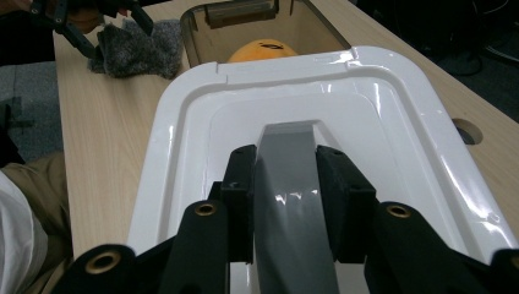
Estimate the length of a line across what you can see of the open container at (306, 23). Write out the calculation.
Physical size ≈ 16.8 cm
Opposite edges: (183, 37), (329, 20)
Size in the image = sqrt((329 - 183)^2 + (37 - 20)^2) = 147 px
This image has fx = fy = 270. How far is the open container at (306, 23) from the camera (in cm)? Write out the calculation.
Distance from the camera = focal length * physical size / size in the image = 270 * 16.8 / 147 = 30.9 cm
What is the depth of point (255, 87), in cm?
18.1
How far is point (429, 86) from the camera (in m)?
0.167
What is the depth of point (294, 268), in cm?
7.4
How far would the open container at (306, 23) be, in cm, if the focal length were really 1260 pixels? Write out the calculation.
Distance from the camera = focal length * physical size / size in the image = 1260 * 16.8 / 147 = 144.0 cm
